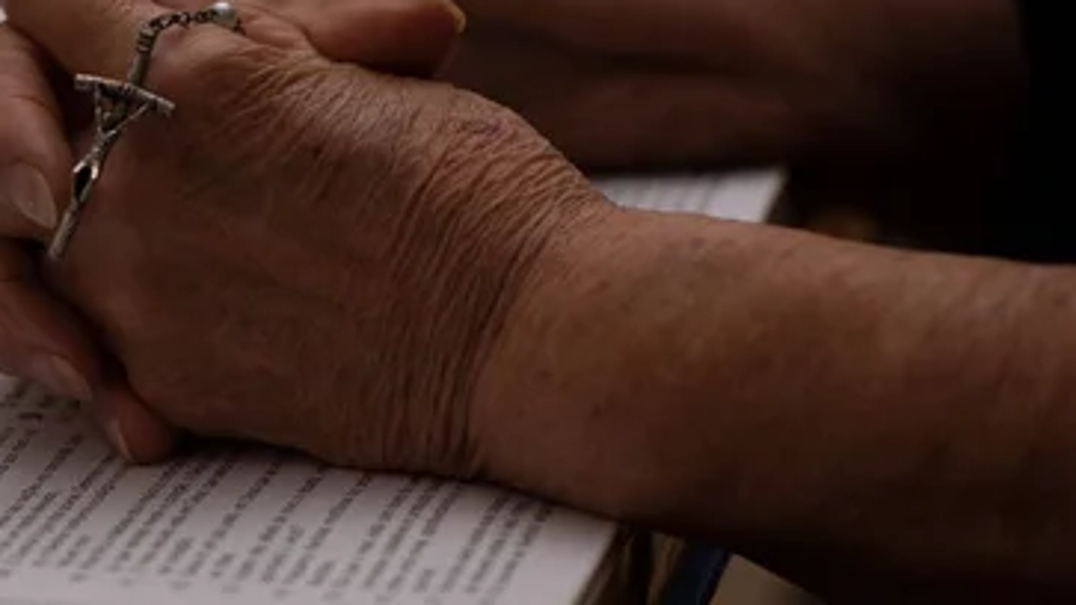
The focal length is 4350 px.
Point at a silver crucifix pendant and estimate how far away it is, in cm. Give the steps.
Location: (125, 111)
Endpoints: (45, 253), (217, 1)
Size in pixels = √((217 − 45)² + (253 − 1)²) = 305 px
Physical size ≈ 4.6 cm
Distance = focal length × physical size / size in pixels = 4350 × 4.6 / 305 = 65.6 cm
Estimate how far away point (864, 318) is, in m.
0.621
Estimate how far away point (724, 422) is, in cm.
61.7
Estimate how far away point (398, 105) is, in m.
0.656
